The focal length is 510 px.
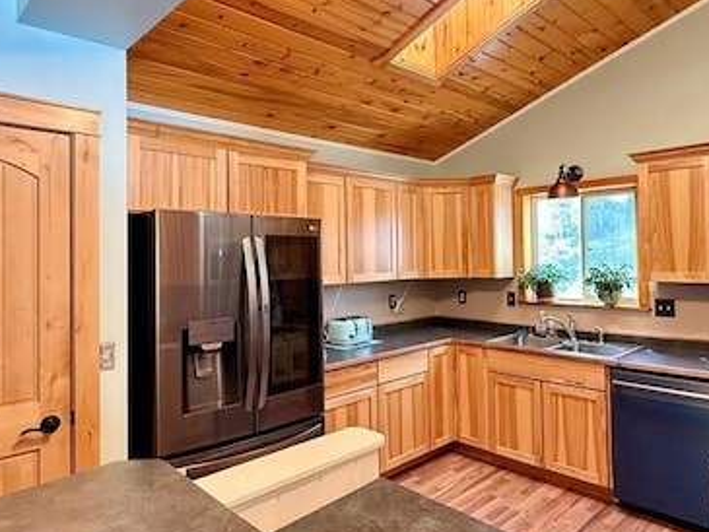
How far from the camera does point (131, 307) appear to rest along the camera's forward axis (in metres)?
2.25

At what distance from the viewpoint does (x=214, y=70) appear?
2.80 m

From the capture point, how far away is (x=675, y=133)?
3.24m

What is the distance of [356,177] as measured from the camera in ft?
12.0

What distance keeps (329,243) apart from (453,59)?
1.45 m

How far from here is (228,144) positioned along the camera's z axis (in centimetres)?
274

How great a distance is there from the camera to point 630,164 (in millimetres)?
3436

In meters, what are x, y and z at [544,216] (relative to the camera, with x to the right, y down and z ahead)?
(1.56, -0.41, 4.06)

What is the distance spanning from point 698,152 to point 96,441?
11.1 ft

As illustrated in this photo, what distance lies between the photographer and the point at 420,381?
12.1 ft

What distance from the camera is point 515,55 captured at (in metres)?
3.22

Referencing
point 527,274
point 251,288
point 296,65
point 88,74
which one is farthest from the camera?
point 527,274

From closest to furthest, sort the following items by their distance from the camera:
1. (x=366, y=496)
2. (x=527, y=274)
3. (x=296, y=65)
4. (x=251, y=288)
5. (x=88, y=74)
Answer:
(x=366, y=496), (x=88, y=74), (x=251, y=288), (x=296, y=65), (x=527, y=274)

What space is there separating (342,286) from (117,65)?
2293mm

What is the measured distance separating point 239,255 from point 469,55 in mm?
1929

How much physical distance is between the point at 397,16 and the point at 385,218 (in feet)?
4.98

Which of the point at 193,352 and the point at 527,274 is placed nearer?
the point at 193,352

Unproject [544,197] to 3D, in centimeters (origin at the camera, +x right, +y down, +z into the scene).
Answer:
(152, -56, 396)

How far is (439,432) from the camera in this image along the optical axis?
3791 mm

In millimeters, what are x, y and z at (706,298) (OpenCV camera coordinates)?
(2260, 198, 3178)

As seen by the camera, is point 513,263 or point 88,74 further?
point 513,263

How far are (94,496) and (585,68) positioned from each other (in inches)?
152
